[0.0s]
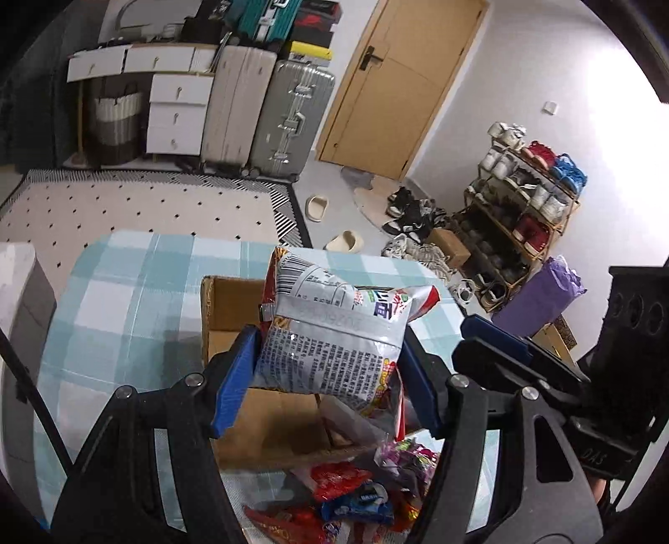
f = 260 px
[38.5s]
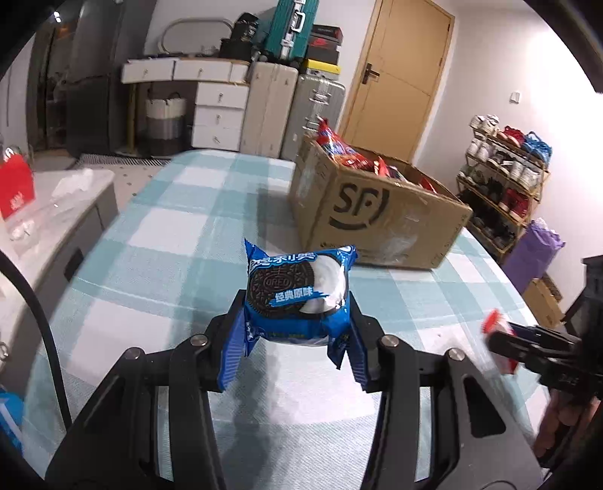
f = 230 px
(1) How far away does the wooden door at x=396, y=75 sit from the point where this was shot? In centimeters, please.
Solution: 185.3
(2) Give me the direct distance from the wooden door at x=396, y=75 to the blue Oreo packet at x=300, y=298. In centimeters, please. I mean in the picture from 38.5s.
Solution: 271.6
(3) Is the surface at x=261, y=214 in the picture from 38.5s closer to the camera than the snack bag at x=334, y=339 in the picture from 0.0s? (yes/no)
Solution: no
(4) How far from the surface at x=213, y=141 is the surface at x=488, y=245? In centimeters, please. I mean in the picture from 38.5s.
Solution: 241.3
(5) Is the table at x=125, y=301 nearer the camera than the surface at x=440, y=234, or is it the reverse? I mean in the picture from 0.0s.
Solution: table at x=125, y=301
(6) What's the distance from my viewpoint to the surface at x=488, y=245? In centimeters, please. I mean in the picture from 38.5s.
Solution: 141.6
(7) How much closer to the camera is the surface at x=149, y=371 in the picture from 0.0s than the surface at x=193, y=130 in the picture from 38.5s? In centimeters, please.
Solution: 135.7
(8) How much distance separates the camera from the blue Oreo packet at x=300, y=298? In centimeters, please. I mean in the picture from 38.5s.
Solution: 9.6
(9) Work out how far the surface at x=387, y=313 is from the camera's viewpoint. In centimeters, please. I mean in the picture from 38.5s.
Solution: 22.1
